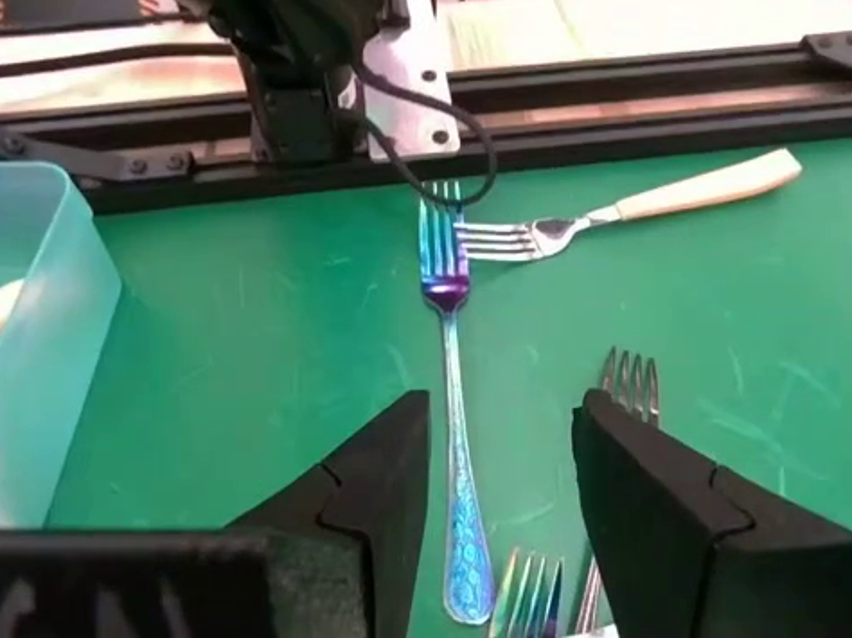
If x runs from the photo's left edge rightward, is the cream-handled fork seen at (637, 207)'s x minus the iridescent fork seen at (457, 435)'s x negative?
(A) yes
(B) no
(B) no
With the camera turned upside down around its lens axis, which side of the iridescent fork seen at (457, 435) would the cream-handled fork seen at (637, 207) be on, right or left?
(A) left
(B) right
(A) left
